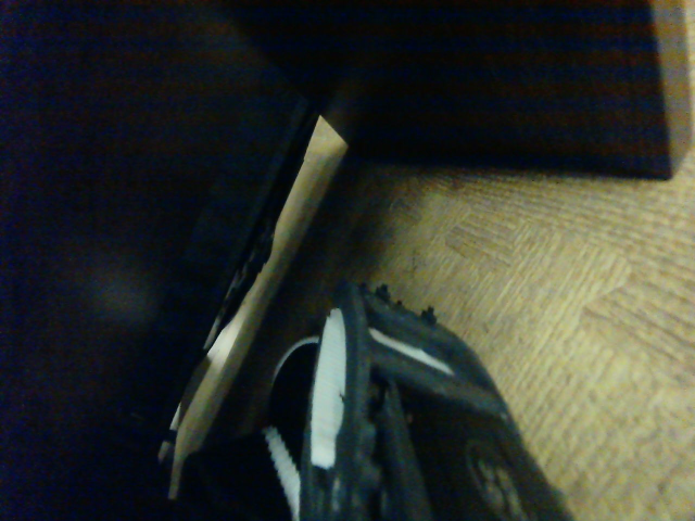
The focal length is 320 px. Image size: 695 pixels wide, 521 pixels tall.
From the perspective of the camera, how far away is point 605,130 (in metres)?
0.072

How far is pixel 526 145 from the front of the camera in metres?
0.098

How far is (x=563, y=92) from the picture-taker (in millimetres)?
70

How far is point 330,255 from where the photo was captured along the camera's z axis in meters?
0.207

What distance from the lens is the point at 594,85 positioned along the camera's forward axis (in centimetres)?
6.4

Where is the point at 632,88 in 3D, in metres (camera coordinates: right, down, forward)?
(0.057, -0.028, 0.059)

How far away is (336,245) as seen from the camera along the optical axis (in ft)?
0.674

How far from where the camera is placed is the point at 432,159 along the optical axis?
15.1 centimetres

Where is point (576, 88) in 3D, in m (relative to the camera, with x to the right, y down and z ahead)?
(0.052, -0.031, 0.067)

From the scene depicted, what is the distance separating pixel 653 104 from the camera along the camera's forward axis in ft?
0.192

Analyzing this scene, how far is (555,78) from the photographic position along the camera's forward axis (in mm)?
69
